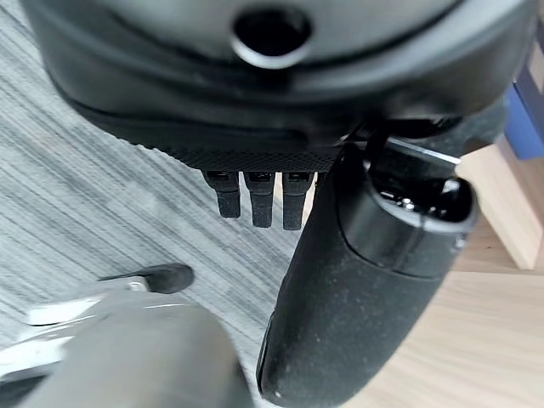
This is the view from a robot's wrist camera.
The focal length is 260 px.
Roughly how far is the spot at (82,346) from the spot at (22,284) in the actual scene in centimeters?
44.0 cm

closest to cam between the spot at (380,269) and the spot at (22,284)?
the spot at (380,269)

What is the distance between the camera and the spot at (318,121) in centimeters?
5.5 cm

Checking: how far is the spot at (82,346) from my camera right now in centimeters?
16.9 cm

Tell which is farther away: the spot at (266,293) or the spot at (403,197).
the spot at (266,293)

